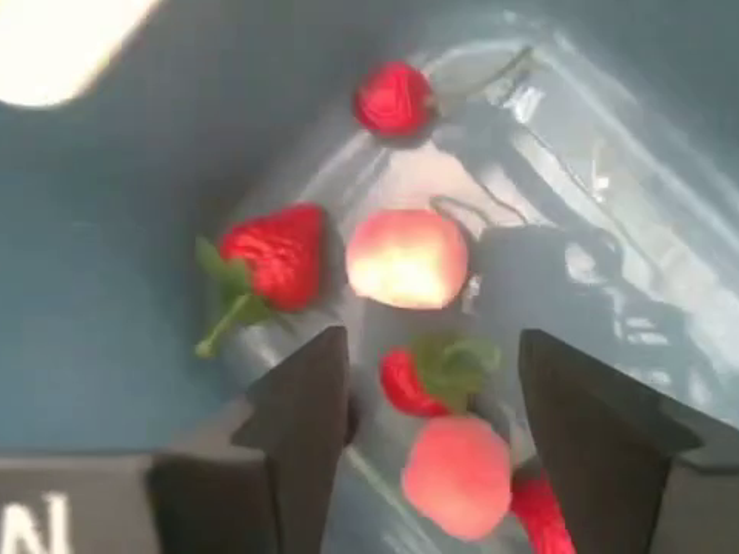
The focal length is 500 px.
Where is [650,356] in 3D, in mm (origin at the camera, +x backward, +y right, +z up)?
(-141, 82, -23)

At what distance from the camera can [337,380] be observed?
0.292 ft

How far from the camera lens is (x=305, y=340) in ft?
0.56

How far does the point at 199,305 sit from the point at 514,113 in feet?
0.37

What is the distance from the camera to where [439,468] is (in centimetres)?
13.2

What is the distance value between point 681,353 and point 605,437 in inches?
3.38

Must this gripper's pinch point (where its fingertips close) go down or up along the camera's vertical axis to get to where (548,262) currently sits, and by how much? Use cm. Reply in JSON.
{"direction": "up", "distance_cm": 2.2}

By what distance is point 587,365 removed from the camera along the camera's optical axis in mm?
85

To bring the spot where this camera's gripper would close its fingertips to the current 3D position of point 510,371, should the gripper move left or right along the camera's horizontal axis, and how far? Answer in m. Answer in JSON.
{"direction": "right", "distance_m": 0.028}

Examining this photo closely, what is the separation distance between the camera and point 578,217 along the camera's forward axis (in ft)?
0.47

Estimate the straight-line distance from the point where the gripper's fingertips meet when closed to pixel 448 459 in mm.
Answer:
39

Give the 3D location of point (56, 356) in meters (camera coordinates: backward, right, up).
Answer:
(-0.115, -0.071, -0.018)

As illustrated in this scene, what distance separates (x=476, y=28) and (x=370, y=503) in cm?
15.1

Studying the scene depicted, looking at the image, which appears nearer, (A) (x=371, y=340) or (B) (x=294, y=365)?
(B) (x=294, y=365)

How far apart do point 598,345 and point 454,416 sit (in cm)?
4.8

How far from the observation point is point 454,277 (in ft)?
0.44

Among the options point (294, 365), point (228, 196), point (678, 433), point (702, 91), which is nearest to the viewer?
point (678, 433)

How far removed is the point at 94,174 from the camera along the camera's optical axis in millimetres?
113

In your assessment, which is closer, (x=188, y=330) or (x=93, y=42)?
(x=93, y=42)

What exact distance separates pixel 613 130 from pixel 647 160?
13mm

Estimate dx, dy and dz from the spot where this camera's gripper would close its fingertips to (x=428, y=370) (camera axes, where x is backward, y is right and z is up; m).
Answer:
(-0.032, 0.001, -0.008)

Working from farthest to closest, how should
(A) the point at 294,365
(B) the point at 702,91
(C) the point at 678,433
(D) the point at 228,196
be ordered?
(D) the point at 228,196 → (B) the point at 702,91 → (A) the point at 294,365 → (C) the point at 678,433

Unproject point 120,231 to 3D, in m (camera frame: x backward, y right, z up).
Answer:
(-0.128, -0.062, 0.011)

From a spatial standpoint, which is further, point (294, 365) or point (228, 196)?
point (228, 196)

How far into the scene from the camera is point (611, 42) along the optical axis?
0.13 m

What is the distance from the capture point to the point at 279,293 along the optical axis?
0.14 metres

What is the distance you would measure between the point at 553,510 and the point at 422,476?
3.6 centimetres
